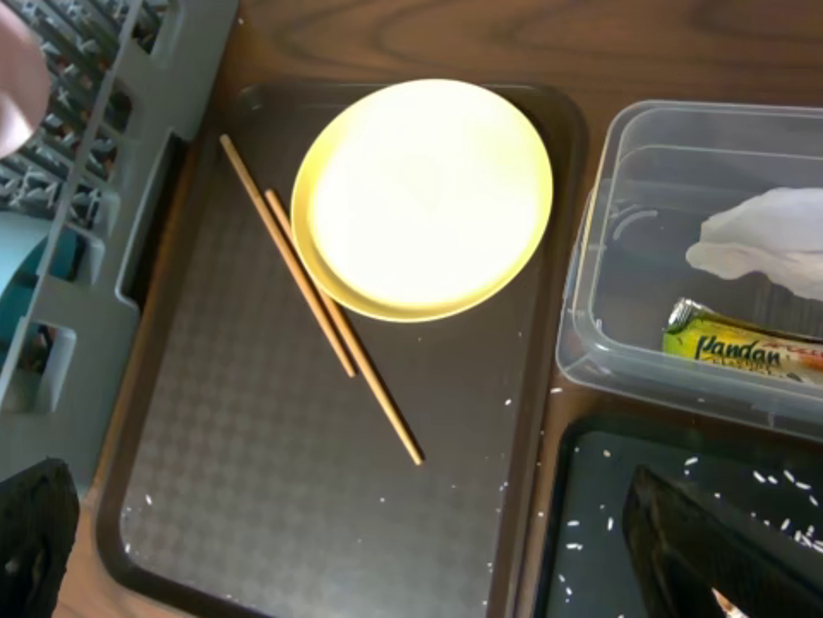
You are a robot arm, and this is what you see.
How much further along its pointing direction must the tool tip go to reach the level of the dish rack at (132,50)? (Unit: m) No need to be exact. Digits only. 0.38
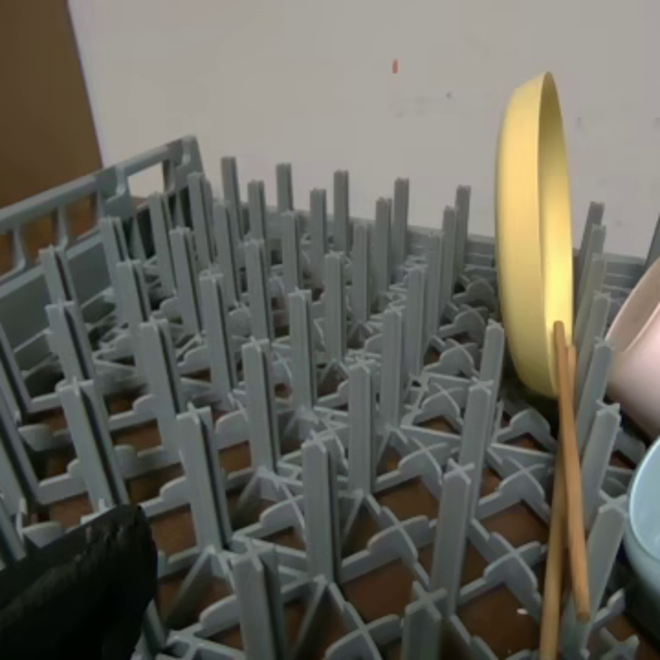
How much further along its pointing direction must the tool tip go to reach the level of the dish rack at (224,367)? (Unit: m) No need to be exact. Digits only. 0.25
